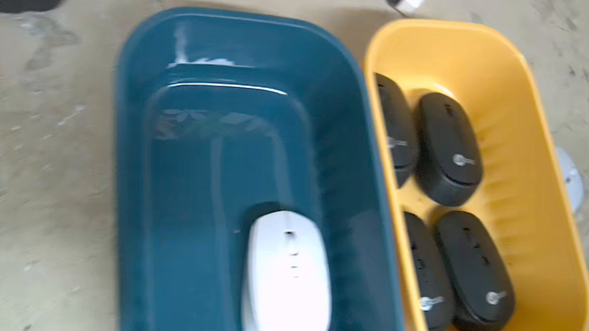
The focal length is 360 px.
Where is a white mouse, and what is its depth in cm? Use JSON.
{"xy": [285, 287], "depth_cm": 23.7}
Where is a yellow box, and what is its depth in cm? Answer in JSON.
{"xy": [455, 58], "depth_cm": 31.3}
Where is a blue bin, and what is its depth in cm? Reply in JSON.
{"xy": [246, 136], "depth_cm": 28.0}
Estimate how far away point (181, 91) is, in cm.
26.9
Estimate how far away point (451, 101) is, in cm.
32.7
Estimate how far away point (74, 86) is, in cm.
25.5
